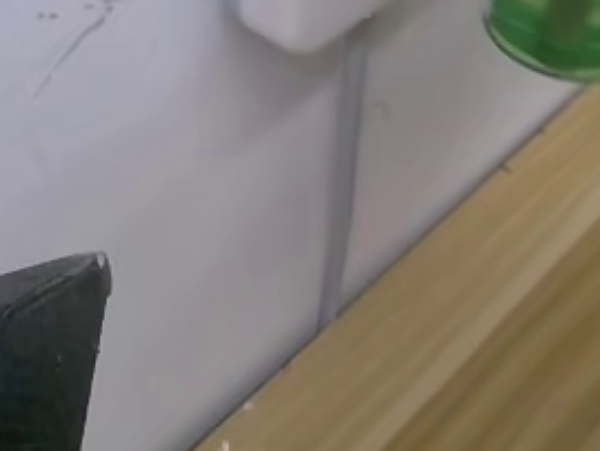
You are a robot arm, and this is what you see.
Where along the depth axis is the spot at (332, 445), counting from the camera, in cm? 35.1
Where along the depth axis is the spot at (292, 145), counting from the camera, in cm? 28.2
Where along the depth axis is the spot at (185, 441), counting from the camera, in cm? 35.6
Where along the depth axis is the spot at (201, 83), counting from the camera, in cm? 23.0
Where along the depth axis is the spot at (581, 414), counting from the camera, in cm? 35.0
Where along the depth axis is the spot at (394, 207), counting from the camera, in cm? 37.8
